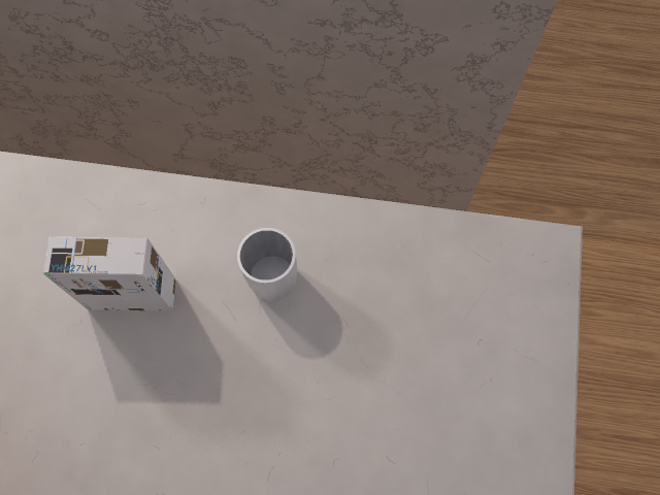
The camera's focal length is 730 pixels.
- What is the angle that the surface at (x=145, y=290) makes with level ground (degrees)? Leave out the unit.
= 90
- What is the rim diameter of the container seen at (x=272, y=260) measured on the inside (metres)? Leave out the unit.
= 0.038
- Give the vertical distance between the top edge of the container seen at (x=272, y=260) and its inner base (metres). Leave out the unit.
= 0.052
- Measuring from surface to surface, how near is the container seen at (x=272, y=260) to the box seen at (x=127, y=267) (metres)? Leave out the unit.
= 0.057
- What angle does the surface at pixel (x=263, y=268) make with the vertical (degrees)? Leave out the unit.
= 90
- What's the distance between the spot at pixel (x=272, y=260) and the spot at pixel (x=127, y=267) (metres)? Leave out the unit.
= 0.130
